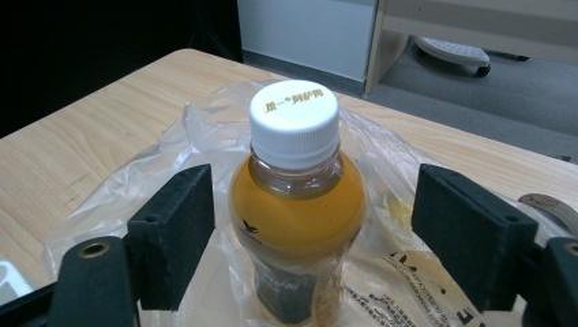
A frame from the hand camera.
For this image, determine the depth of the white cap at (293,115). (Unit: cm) about 9.1 cm
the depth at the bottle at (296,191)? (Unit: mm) about 104 mm
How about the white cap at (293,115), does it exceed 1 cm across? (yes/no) yes
